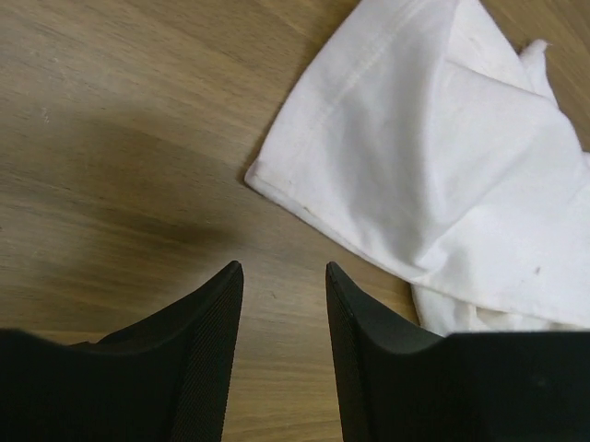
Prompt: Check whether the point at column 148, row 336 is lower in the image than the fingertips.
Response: yes

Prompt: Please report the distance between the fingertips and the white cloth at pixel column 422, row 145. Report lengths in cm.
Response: 8.6 cm

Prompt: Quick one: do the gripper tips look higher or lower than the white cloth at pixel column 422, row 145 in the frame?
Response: lower

